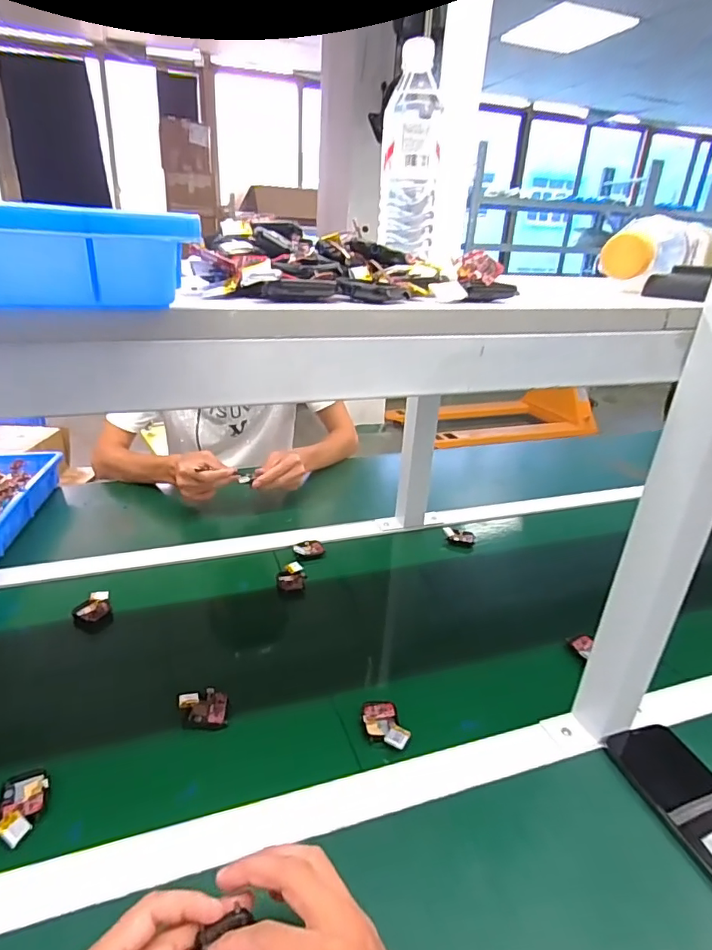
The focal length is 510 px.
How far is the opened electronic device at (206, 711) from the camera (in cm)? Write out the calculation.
Opposite edges: (177, 707), (228, 707)
True size ≈ 5.3 cm
Size in pixels = 228 - 177 = 51 px
Depth = focal length · true size / size in pixels = 510 · 5.3 / 51 = 53.0 cm
